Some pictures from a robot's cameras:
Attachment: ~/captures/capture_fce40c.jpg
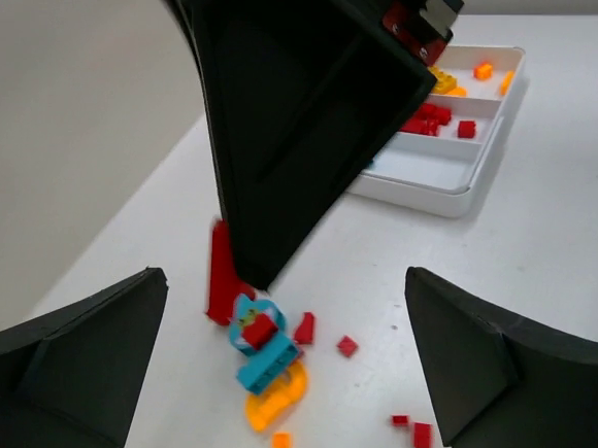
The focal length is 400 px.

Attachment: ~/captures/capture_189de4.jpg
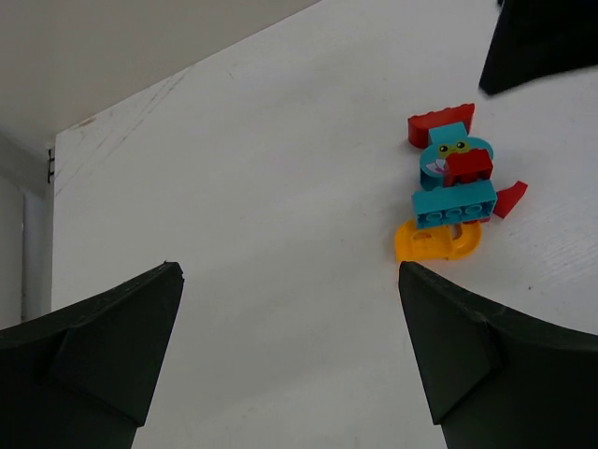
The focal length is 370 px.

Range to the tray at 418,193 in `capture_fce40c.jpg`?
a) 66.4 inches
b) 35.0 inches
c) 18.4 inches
c
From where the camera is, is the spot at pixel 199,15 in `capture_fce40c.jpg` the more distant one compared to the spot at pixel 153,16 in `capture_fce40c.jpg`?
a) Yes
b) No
b
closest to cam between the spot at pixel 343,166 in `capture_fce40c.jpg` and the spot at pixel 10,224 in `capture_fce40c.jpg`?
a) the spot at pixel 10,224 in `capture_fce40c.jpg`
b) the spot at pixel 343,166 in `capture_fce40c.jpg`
b
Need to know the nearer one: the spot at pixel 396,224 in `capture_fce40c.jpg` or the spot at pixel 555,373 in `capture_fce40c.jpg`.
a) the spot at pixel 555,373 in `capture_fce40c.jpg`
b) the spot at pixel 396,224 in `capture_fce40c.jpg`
a
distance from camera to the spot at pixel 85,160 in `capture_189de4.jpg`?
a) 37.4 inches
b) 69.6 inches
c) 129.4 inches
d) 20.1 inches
d
